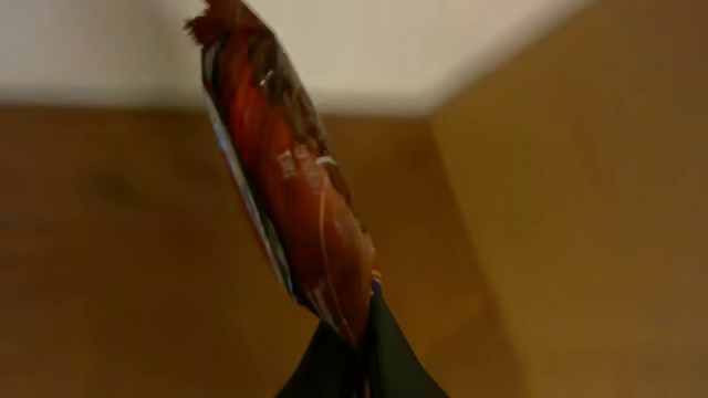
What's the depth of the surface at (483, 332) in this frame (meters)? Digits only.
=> 0.523
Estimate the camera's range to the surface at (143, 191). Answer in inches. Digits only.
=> 12.3
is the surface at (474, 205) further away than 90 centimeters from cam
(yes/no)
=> no
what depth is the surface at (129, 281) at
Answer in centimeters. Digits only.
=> 28.6
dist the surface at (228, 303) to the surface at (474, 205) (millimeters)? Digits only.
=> 404
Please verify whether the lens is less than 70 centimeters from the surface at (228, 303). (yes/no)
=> yes
